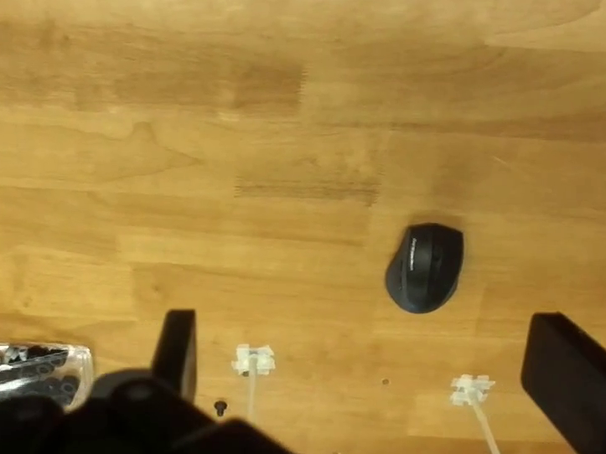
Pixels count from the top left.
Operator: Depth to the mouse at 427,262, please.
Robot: 0.589 m
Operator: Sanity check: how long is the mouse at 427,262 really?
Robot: 0.093 m
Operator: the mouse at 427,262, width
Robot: 0.065 m
